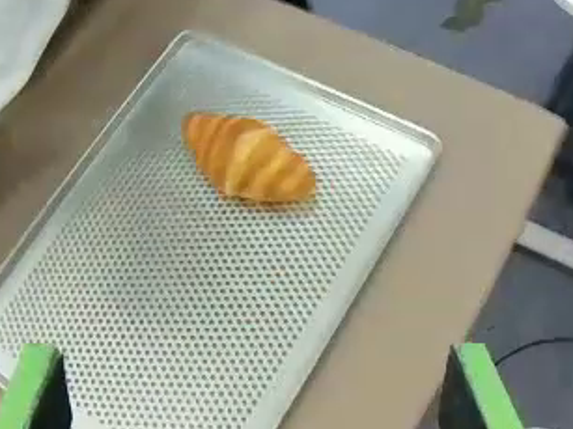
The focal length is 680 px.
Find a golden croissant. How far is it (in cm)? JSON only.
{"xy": [247, 159], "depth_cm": 59.7}
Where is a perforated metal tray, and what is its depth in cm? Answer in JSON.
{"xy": [146, 338], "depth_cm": 58.3}
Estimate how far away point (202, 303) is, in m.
0.589
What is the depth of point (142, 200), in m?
0.648
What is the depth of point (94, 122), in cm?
70.4
